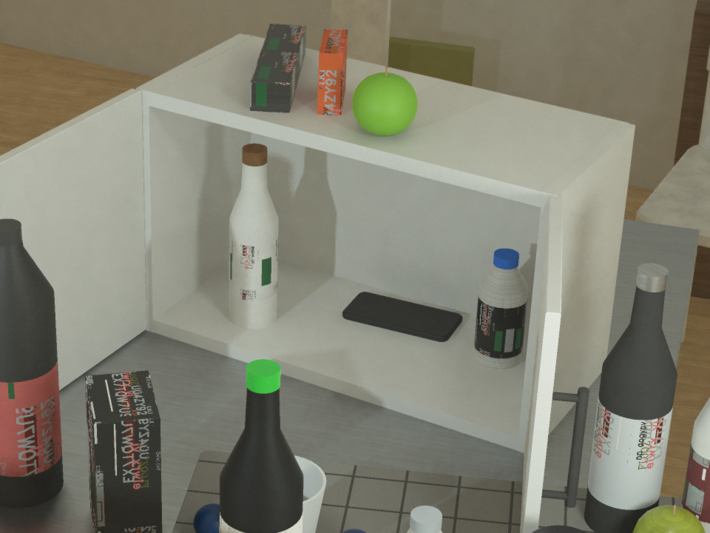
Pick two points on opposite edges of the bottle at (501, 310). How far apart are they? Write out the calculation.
Physical span ≈ 14.9 cm
Edges: (496, 369), (507, 248)
Apparent span = sqrt((507 - 496)^2 + (369 - 248)^2) = 121 px
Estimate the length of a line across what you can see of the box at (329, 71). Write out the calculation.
Physical span ≈ 3.0 cm
Edges: (319, 71), (345, 72)
Apparent span = sqrt((345 - 319)^2 + (72 - 71)^2) = 26 px
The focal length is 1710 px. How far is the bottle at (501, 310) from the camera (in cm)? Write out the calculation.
Distance = focal length * physical span / apparent span = 1710 * 14.9 / 121 = 210.6 cm
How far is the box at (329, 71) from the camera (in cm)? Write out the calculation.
Distance = focal length * physical span / apparent span = 1710 * 3.0 / 26 = 197.3 cm
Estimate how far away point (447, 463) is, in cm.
190.8
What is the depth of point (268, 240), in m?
2.074
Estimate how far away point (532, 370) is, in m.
1.882
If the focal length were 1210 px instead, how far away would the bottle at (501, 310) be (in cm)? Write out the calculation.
Distance = focal length * physical span / apparent span = 1210 * 14.9 / 121 = 149.0 cm
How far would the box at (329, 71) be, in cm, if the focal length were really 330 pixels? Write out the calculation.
Distance = focal length * physical span / apparent span = 330 * 3.0 / 26 = 38.1 cm
